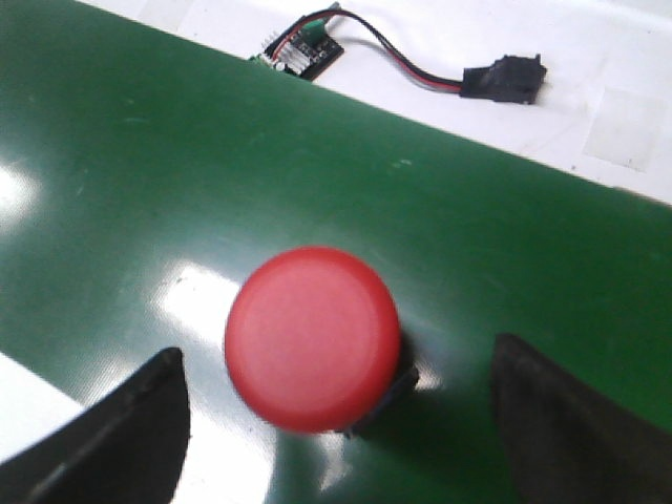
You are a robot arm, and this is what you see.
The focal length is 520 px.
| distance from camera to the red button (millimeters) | 107 |
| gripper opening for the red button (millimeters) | 37 |
